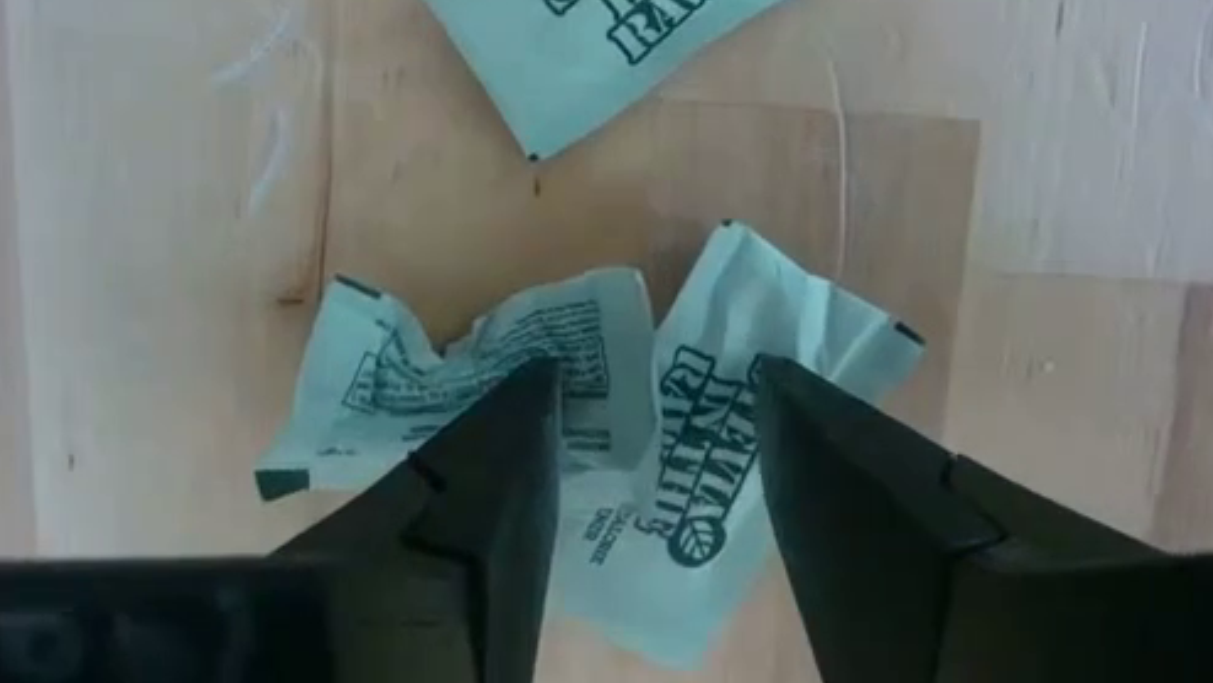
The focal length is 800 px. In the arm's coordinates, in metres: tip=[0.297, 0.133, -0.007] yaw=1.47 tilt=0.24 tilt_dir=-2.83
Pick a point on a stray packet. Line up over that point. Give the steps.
Stray packet: at (661, 561)
Where the gripper would land: (677, 399)
Gap right in the picture: about -0.002 m
Gap up in the picture: about -0.020 m
Picture right, in the arm's axes = (cos(yaw), sin(yaw)) = (cos(1.47), sin(1.47)) = (0.101, 0.995)
Picture up, in the arm's axes = (-sin(yaw), cos(yaw)) = (-0.995, 0.101)
Move = gap right * picture right + gap up * picture up = -0.002 * (0.101, 0.995) + (-0.020) * (-0.995, 0.101) = (0.020, -0.004) m
Goal = tip + move = (0.297, 0.133) + (0.020, -0.004) = (0.317, 0.129) m
Distance to move = sqrt(0.020^2 + (-0.004)^2) = 0.02040 m
Lined up to begin with (within 0.02 m)? 0.02040 >= 0.02, so no
